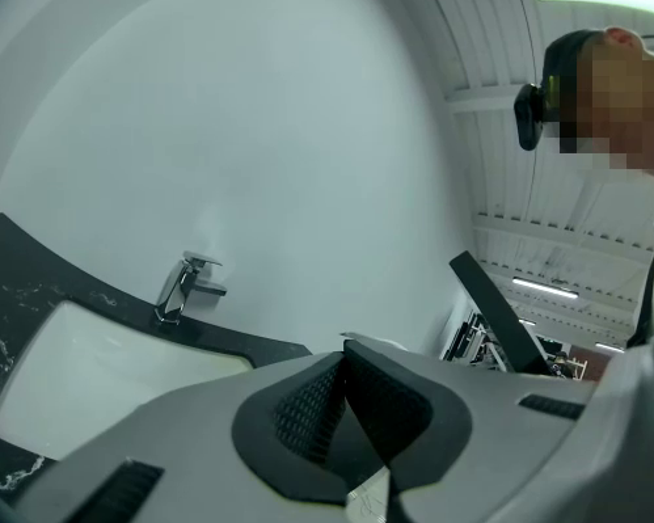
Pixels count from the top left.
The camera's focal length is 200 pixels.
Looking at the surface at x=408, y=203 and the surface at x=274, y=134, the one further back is the surface at x=408, y=203.
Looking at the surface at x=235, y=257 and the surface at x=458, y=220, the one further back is the surface at x=458, y=220.
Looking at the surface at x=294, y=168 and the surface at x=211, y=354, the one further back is the surface at x=294, y=168.
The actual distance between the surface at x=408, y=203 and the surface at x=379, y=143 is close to 0.400 metres.
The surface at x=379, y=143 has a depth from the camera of 0.763 metres.
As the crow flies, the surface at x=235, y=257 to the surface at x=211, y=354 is 0.255 metres.
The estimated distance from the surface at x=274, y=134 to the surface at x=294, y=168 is 0.115 metres.
